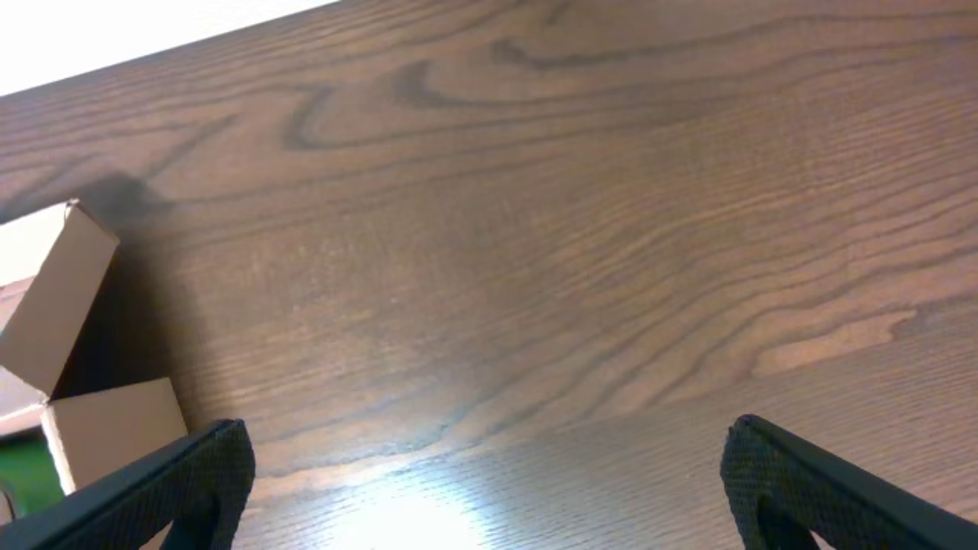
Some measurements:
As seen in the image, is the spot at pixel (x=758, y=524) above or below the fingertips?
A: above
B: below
B: below

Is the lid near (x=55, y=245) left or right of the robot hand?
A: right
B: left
B: left

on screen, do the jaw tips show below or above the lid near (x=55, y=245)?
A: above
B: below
B: below

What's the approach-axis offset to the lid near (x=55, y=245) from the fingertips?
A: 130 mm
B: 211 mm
B: 211 mm

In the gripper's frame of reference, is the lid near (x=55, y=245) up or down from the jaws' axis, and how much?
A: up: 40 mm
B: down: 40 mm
B: down: 40 mm

